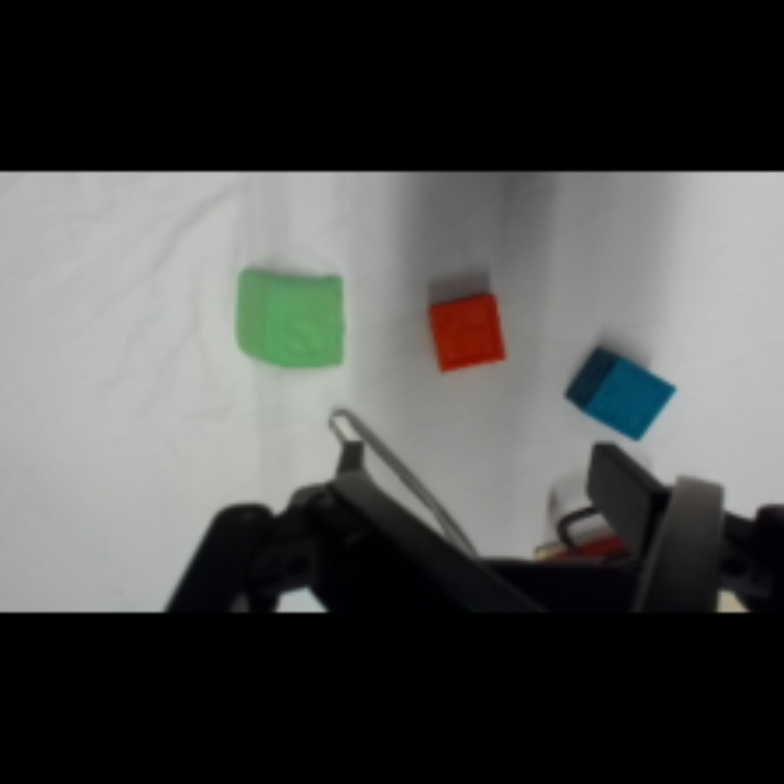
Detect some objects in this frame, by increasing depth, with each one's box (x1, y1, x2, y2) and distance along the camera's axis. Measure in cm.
1. red cube: [430, 294, 504, 371], 36.1 cm
2. blue cube: [567, 350, 676, 441], 36.5 cm
3. green block: [238, 270, 346, 368], 37.1 cm

